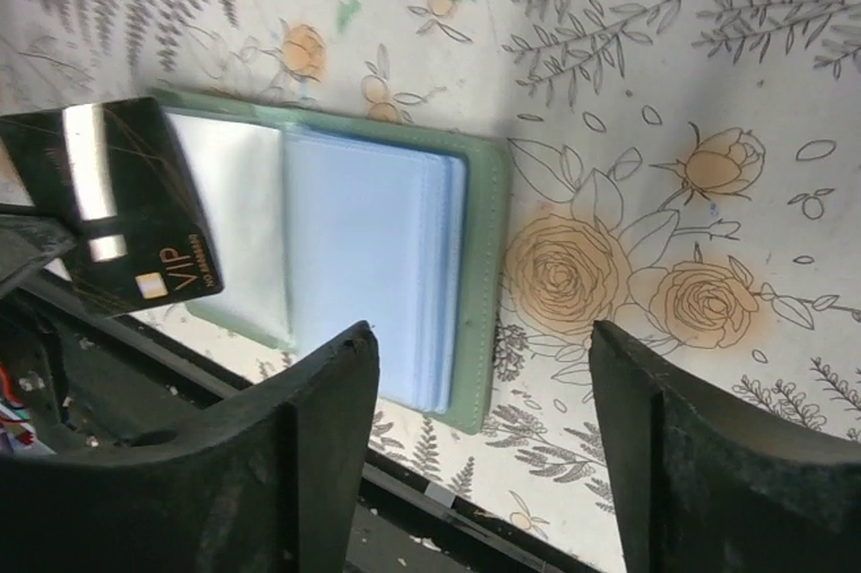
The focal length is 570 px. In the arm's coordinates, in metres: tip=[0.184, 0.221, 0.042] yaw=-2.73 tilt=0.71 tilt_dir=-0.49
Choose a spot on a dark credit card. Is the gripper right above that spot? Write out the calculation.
Dark credit card: at (106, 211)
Spot straight below the gripper: (539, 286)
Gap right in the image: about -0.163 m
Gap up in the image: about 0.014 m
Image right, in the arm's axes = (cos(yaw), sin(yaw)) = (cos(-2.73), sin(-2.73)) = (-0.916, -0.400)
Image up, in the arm's axes = (-sin(yaw), cos(yaw)) = (0.400, -0.916)
Move = gap right * image right + gap up * image up = -0.163 * (-0.916, -0.400) + 0.014 * (0.400, -0.916) = (0.155, 0.052) m
Goal = tip + move = (0.184, 0.221) + (0.155, 0.052) = (0.339, 0.273) m
Length of the move = sqrt(0.155^2 + 0.052^2) = 0.163 m
Lined up (within 0.02 m)? 0.163 >= 0.02, so no
